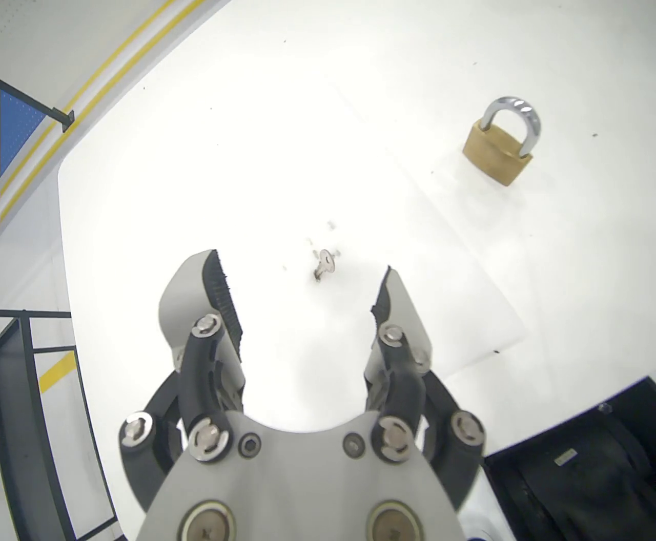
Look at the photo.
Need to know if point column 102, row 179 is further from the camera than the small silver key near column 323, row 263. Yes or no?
yes
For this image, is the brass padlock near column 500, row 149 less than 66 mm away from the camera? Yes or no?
no
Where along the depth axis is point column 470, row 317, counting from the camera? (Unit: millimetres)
Maybe 176 mm.
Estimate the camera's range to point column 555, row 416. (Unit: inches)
Somewhere near 5.9 in.
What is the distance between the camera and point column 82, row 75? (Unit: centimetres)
Estimated at 139.6 cm.
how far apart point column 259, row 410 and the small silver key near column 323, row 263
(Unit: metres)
It comes to 0.142 m.
